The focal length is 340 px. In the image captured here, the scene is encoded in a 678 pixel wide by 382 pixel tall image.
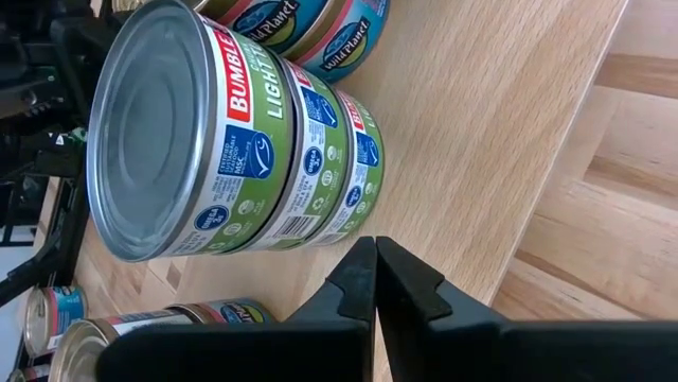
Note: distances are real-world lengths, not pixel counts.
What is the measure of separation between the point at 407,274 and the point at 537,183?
0.268 ft

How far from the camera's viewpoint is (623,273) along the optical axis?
15.0 centimetres

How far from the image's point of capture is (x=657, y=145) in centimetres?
14.7

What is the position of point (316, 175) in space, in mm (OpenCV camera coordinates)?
(-11, -6, 133)

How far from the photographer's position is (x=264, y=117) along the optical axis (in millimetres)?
112

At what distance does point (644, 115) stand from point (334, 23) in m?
0.14

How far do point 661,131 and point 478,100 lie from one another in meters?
0.08

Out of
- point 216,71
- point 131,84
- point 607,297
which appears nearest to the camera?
point 216,71

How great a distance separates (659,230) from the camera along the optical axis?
145 mm

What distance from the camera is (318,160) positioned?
13.3 cm

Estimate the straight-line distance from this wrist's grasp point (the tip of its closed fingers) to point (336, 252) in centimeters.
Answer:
7.8

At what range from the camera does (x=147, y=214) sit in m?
0.11

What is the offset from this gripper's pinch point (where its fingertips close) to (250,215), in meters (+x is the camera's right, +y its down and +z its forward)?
(-0.043, -0.010, 0.010)

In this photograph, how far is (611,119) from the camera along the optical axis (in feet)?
0.51

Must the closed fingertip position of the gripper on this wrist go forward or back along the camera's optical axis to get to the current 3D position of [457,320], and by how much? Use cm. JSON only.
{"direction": "back", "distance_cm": 5.1}

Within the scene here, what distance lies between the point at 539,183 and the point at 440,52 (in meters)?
0.07

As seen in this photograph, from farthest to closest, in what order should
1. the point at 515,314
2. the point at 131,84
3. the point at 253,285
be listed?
1. the point at 253,285
2. the point at 515,314
3. the point at 131,84

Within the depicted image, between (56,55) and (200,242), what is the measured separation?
0.408 ft

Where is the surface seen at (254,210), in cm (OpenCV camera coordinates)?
(-3.1, 0.7, 11.9)

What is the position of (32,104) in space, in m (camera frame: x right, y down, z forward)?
(-0.145, -0.040, 0.158)

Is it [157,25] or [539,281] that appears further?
[539,281]

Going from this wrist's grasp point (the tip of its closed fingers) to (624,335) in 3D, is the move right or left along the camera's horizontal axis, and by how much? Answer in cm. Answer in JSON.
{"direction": "right", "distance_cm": 1.8}

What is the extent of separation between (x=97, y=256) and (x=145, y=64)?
441mm

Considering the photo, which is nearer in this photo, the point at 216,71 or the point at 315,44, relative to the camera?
the point at 216,71

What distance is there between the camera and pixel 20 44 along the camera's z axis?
0.16 metres

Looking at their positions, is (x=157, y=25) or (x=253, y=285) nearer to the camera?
(x=157, y=25)

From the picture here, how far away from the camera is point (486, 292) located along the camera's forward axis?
138 mm
